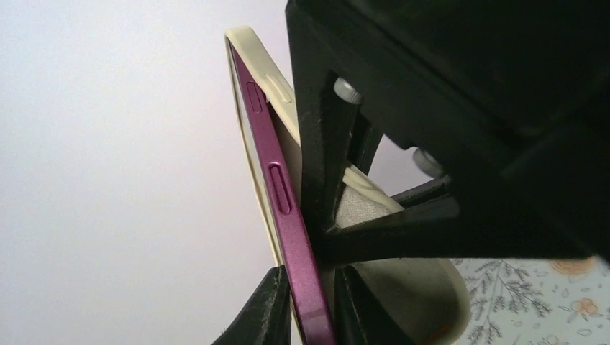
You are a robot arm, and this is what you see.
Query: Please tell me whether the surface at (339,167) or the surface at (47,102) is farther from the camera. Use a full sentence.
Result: Of the surface at (339,167) and the surface at (47,102), the more distant from the viewpoint is the surface at (47,102).
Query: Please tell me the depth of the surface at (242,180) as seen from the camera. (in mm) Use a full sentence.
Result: Relative to the camera, the surface at (242,180) sits at a depth of 386 mm.
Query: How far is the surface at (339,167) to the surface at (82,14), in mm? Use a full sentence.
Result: The distance from the surface at (339,167) to the surface at (82,14) is 402 mm.
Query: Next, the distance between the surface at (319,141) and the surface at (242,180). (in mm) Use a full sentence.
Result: The distance of the surface at (319,141) from the surface at (242,180) is about 319 mm.
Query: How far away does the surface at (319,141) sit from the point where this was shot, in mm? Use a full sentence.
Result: The surface at (319,141) is at a depth of 78 mm.
